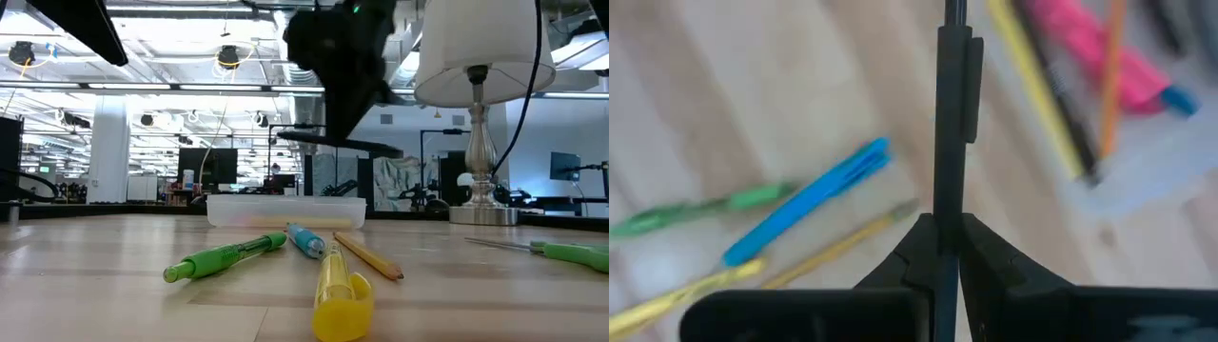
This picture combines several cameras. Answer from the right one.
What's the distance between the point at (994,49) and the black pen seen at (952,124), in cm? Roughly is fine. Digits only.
13
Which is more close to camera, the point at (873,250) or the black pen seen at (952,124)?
black pen seen at (952,124)
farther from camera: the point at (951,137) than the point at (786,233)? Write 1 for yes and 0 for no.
0
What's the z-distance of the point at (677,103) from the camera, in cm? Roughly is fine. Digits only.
21
